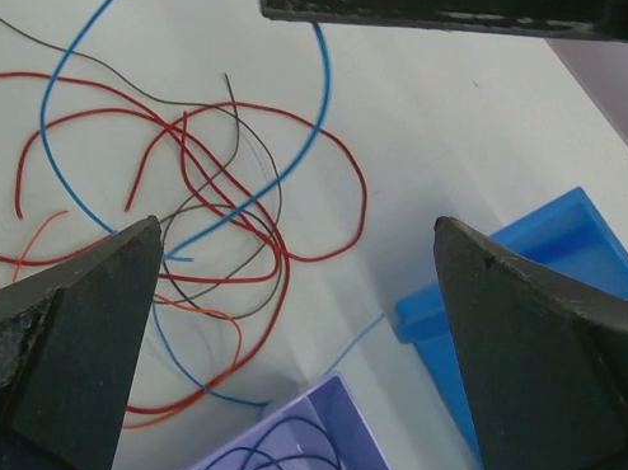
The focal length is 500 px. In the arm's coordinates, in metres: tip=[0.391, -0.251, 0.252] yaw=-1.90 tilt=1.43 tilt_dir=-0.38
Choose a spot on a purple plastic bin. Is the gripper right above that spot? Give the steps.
Purple plastic bin: pixel (328, 405)
Spot straight below the gripper: (191, 367)
Offset right in the image ≈ 0.089 m
Offset up in the image ≈ -0.025 m
Image right, in the arm's axes = (cos(yaw), sin(yaw)) = (cos(-1.90), sin(-1.90)) = (-0.323, -0.946)
Image up, in the arm's axes = (-sin(yaw), cos(yaw)) = (0.946, -0.323)
Move = offset right × image right + offset up × image up = 0.089 × (-0.323, -0.946) + (-0.025) × (0.946, -0.323) = (-0.052, -0.076) m
New position = tip + move = (0.391, -0.251) + (-0.052, -0.076) = (0.339, -0.327) m
Distance to move = √((-0.052)² + (-0.076)²) = 0.092 m
Lined up (within 0.02 m)? 0.092 ≥ 0.02, so no
